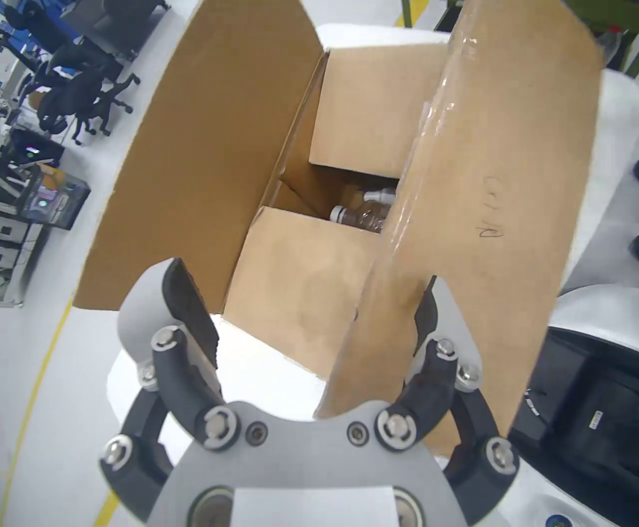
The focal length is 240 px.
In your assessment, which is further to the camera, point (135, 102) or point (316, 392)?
point (135, 102)

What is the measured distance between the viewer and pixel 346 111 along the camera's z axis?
258mm

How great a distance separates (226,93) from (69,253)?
9.327 ft

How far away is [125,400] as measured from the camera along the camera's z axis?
51.5 cm

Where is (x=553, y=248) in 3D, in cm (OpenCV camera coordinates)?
(14.0, -1.0, 12.9)

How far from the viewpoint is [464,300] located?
0.435 feet

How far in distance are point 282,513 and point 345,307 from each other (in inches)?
5.94

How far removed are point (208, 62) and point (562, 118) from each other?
0.254 m

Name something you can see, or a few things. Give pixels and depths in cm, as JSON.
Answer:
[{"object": "pen scribble", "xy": [492, 209], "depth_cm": 13.3}]

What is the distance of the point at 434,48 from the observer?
0.206 m

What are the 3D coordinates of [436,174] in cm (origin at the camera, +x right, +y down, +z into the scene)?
(7.3, -5.3, 13.6)

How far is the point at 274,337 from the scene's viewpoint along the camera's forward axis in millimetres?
218

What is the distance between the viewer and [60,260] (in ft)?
6.905

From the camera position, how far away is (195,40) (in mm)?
174

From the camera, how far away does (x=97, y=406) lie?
1.499 m

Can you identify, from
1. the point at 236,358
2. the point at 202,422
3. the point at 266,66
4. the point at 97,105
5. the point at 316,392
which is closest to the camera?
the point at 202,422

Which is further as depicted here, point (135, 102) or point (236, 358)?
point (135, 102)

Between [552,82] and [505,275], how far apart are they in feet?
0.408
